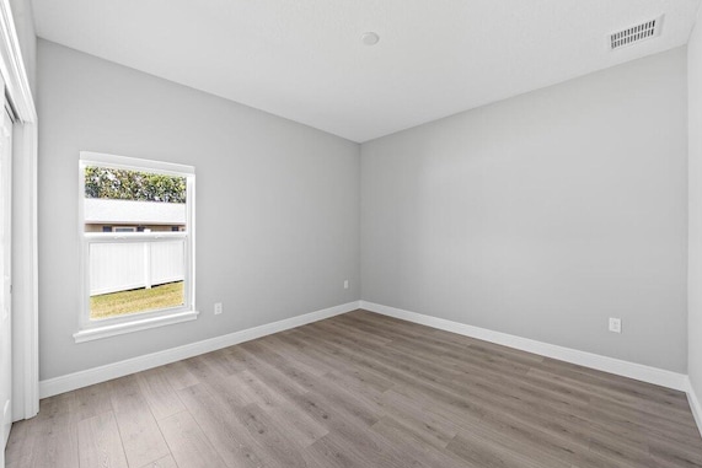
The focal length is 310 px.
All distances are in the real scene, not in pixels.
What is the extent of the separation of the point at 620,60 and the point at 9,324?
487 cm

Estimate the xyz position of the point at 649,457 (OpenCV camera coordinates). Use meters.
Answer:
(1.68, 1.25, 1.71)

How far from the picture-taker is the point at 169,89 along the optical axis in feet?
9.60

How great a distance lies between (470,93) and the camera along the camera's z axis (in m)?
3.20

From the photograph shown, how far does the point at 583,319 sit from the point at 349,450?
2.44m

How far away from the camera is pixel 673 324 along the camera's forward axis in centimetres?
243

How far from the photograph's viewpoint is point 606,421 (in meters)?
2.03

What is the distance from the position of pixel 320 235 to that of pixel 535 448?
126 inches

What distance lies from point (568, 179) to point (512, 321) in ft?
5.05

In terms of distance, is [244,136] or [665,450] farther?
[244,136]

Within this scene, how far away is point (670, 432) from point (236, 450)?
2.66m

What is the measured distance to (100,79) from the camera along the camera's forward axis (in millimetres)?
2558

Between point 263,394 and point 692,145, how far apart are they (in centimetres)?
367

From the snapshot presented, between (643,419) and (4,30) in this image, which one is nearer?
(4,30)

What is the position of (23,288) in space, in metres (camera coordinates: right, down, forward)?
(-2.14, 0.35, 2.04)

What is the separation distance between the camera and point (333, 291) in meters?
4.53

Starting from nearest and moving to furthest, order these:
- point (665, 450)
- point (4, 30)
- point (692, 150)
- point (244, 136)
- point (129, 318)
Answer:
point (4, 30) < point (665, 450) < point (692, 150) < point (129, 318) < point (244, 136)

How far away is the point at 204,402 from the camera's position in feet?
7.48

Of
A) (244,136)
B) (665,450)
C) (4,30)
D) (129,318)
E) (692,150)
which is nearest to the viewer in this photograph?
(4,30)

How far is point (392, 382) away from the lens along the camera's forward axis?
2.57 m

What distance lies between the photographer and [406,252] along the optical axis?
4313 mm

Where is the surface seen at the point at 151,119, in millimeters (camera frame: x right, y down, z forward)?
(-1815, -1046, 2822)
